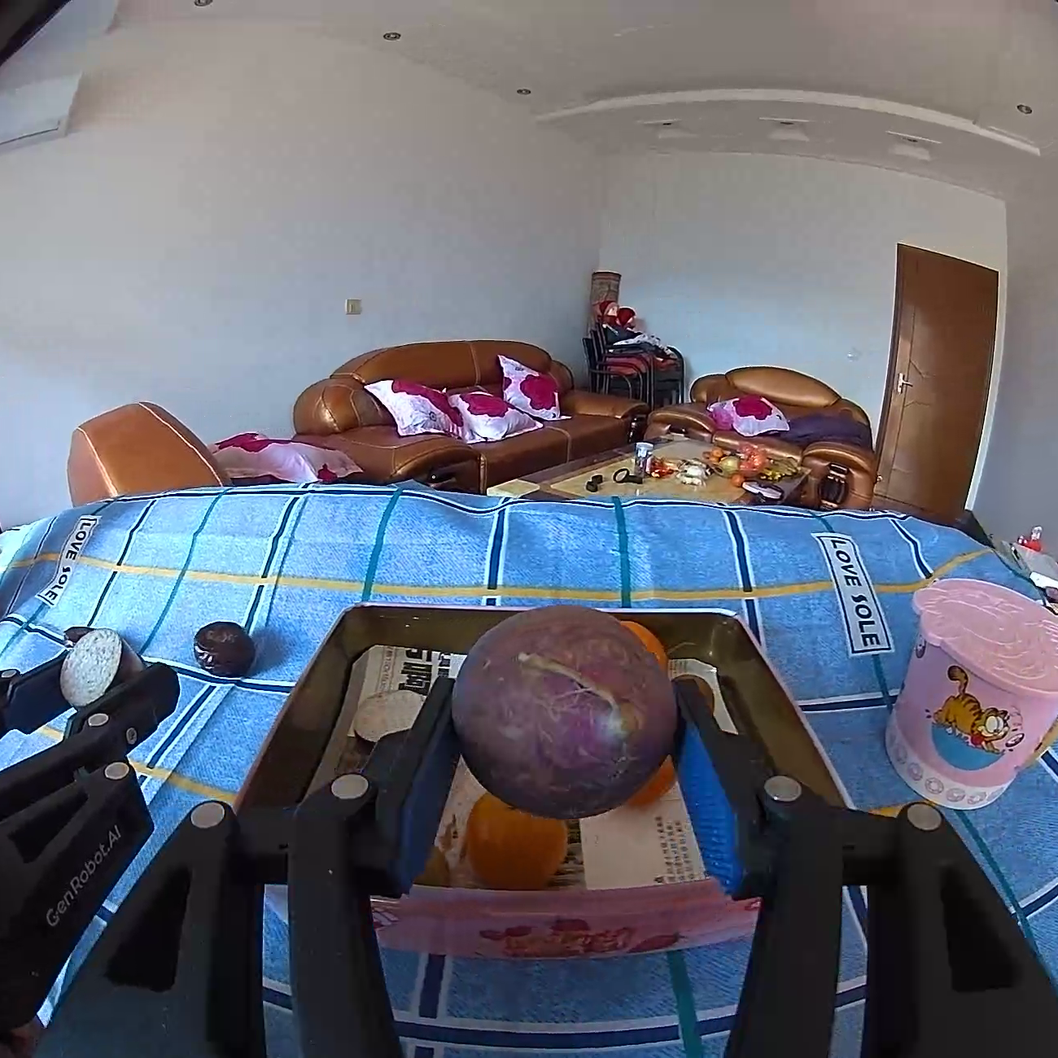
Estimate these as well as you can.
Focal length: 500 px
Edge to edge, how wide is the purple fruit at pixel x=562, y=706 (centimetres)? 4.4 cm, roughly.
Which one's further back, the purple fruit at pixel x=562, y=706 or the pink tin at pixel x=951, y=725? The more distant is the pink tin.
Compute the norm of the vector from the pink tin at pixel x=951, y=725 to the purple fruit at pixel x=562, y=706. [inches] Somewhere around 7.6 in.
